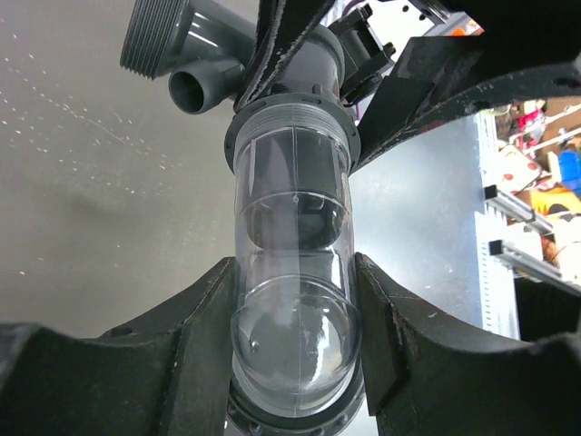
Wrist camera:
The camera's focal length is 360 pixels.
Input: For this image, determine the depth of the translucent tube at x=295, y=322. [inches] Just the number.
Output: 4.3
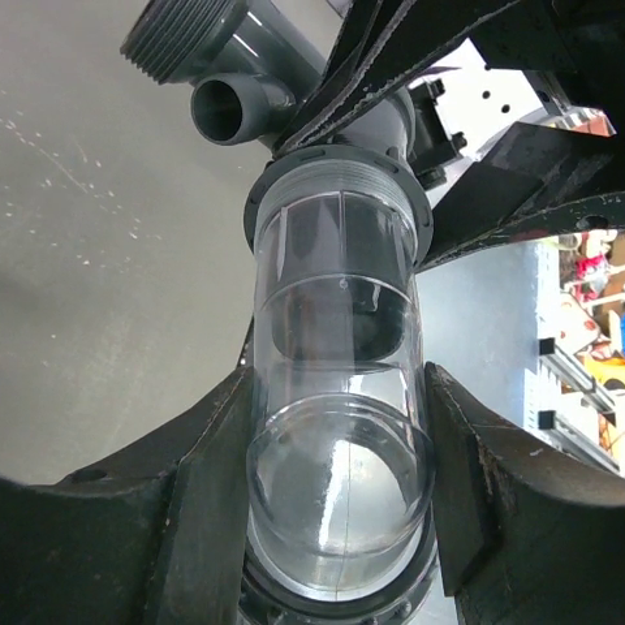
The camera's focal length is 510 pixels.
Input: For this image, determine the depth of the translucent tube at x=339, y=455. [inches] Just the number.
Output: 4.4
